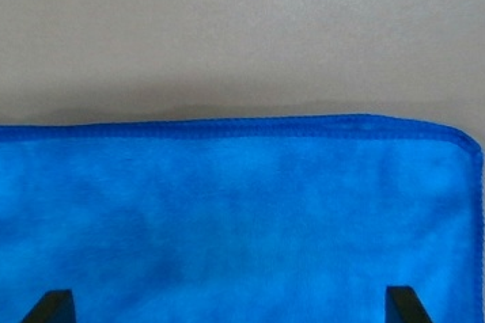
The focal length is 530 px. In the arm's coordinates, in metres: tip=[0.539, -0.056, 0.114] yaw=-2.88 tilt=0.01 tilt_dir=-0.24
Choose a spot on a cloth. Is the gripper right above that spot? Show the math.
Cloth: at (230, 250)
Where the gripper would land: (245, 200)
Error right in the image ≈ -0.008 m
Error up in the image ≈ -0.027 m
Image right, in the arm's axes = (cos(yaw), sin(yaw)) = (cos(-2.88), sin(-2.88)) = (-0.966, -0.259)
Image up, in the arm's axes = (-sin(yaw), cos(yaw)) = (0.259, -0.966)
Move = error right × image right + error up × image up = -0.008 × (-0.966, -0.259) + (-0.027) × (0.259, -0.966) = (0.001, 0.028) m
Goal = tip + move = (0.539, -0.056) + (0.001, 0.028) = (0.540, -0.028) m
Length of the move = √(0.001² + 0.028²) = 0.028 m
Lined up (within 0.02 m)? 0.028 ≥ 0.02, so no
